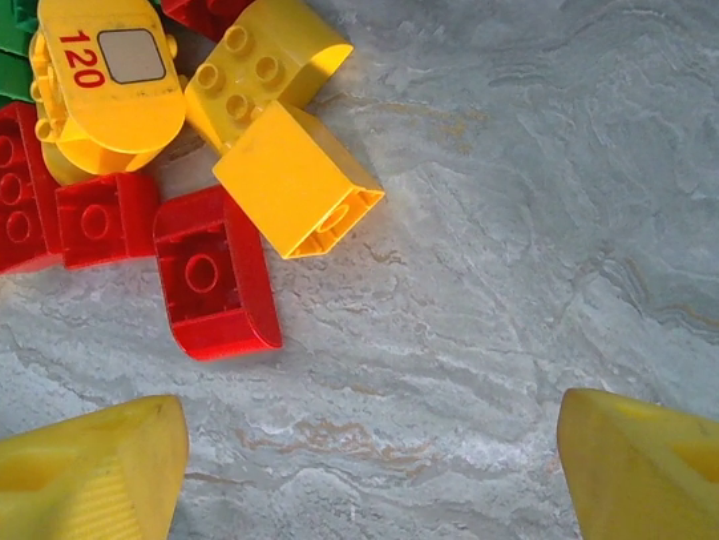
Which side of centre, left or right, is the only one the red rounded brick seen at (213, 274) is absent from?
right

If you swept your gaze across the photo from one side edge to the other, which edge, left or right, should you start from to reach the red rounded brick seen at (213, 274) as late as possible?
right

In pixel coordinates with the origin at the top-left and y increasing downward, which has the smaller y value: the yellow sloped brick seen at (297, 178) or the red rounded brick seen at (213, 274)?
the yellow sloped brick

